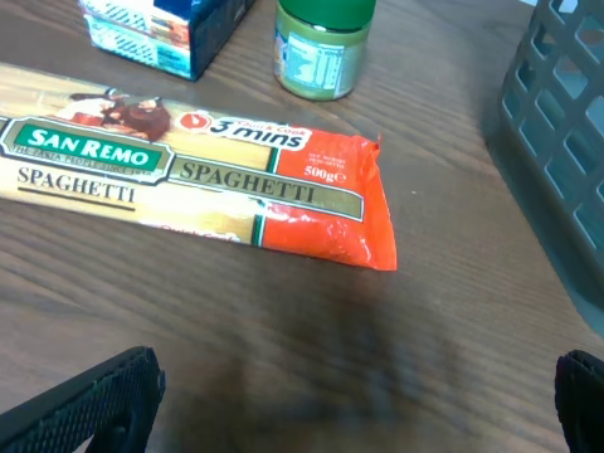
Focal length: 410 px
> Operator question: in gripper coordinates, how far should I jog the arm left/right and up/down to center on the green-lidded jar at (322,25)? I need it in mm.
23 millimetres to the left, 73 millimetres up
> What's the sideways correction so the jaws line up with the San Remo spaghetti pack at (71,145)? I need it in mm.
145 millimetres to the left
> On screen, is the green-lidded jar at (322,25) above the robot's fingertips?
yes
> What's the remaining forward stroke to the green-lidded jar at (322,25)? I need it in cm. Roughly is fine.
22 centimetres
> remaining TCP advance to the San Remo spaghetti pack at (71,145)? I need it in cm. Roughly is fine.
13 centimetres
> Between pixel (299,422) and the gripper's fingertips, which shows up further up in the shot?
the gripper's fingertips
